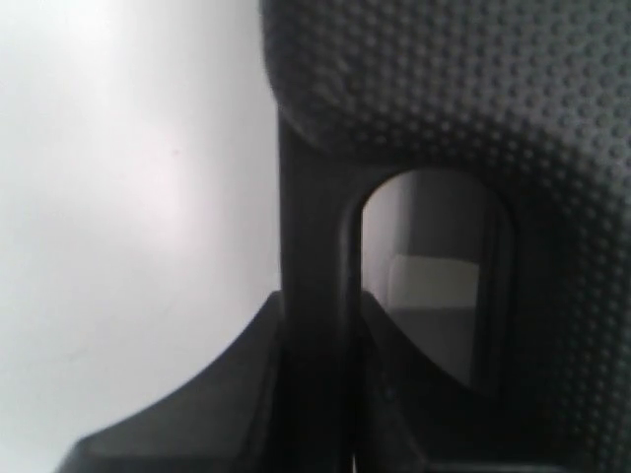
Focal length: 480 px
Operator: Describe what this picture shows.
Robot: A blurry close-up shows a dark object with a dotted surface and a rounded opening, against a pale, smooth background, with dark gripper fingers at the bottom.
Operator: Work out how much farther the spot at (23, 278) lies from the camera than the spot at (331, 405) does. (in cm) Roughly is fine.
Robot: 4 centimeters
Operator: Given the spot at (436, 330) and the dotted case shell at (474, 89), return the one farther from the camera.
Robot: The spot at (436, 330)
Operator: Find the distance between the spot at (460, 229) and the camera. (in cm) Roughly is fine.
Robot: 12 centimeters
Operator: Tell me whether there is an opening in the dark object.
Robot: Yes, there is a rounded opening in it.
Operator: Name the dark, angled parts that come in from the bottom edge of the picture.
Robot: Gripper fingers
